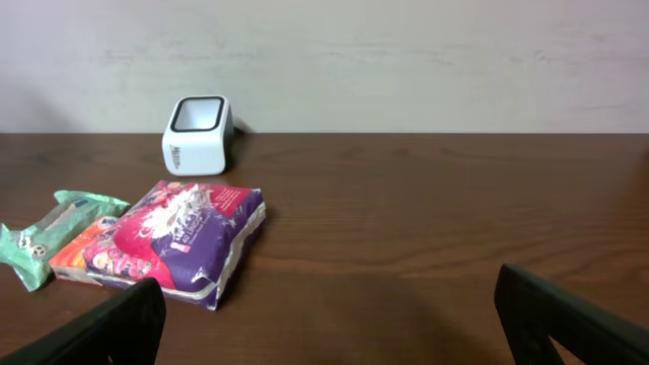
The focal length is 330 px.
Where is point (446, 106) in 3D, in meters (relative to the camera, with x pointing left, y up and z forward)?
(-0.214, 0.127, 0.562)

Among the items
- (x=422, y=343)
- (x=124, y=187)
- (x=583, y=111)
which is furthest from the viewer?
(x=583, y=111)

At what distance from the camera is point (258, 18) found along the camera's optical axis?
0.510 meters

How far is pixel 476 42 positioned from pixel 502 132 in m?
0.171

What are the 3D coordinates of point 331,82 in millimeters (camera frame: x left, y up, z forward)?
(-16, 166, 554)

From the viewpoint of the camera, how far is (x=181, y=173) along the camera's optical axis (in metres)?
0.479

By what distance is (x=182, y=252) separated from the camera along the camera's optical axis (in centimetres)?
27.1

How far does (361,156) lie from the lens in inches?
20.73

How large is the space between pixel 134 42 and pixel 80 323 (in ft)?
1.970

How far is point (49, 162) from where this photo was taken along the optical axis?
53.4 cm

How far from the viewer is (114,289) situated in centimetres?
30.8

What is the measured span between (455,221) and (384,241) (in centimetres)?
9.4

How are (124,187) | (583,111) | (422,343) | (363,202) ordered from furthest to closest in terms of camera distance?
(583,111) > (124,187) > (363,202) > (422,343)

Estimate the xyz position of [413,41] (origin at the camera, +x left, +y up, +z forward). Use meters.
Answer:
(-0.143, 0.218, 0.511)

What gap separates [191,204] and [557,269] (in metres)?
0.360

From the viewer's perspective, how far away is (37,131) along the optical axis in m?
0.646

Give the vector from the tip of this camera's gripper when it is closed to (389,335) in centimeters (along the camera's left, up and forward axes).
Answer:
(-5.5, -8.9, 16.8)

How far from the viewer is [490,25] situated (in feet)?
1.615

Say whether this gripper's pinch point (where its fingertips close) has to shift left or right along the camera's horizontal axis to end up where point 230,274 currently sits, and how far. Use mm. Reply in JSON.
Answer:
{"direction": "left", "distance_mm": 82}

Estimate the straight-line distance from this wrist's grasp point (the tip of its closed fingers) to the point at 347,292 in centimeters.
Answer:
21.8

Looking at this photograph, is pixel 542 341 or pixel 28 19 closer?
pixel 542 341

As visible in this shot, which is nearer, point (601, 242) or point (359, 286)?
point (359, 286)

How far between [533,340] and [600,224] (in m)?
0.398

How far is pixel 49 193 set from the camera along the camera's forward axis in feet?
1.494

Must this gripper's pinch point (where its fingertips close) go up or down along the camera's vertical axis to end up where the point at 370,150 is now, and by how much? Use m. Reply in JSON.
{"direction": "up", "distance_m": 0.085}

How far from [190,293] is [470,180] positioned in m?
0.380

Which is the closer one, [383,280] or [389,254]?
[383,280]
